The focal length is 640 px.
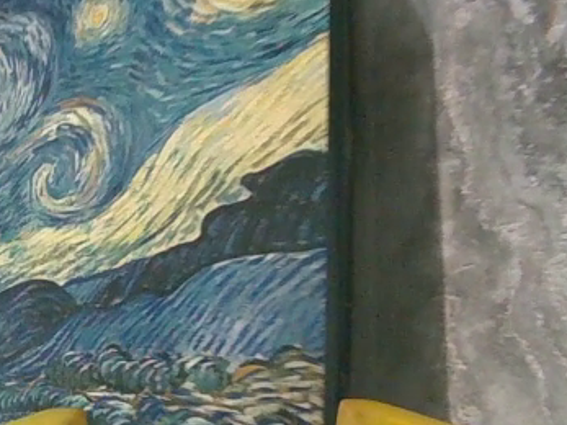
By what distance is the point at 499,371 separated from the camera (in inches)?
7.21

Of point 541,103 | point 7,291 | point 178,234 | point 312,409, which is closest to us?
point 312,409

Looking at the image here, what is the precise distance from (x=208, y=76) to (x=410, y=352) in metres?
0.10

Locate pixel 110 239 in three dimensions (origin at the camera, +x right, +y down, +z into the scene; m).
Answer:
(-0.040, 0.006, 0.146)

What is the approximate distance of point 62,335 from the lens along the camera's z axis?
0.14 metres

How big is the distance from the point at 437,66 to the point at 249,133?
105mm

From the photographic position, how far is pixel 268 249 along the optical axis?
0.413 ft

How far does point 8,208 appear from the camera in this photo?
0.17 m

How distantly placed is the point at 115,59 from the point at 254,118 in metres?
0.05

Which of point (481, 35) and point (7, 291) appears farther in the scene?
point (481, 35)

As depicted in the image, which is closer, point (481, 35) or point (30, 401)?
point (30, 401)

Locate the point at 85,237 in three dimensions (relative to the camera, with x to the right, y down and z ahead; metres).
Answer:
(-0.047, 0.006, 0.149)

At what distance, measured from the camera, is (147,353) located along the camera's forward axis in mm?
132

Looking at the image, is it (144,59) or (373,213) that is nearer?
(144,59)

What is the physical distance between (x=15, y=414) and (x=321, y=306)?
0.08 m

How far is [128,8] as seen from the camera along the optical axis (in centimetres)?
16.6

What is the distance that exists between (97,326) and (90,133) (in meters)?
0.05

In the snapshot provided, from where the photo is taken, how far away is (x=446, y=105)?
0.695ft

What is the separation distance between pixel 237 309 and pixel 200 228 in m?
0.02

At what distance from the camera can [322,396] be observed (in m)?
0.11

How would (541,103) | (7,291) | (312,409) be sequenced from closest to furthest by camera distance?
(312,409), (7,291), (541,103)

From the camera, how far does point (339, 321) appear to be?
117 millimetres

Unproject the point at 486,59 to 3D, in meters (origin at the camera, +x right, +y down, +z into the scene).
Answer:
(0.064, -0.049, 0.210)
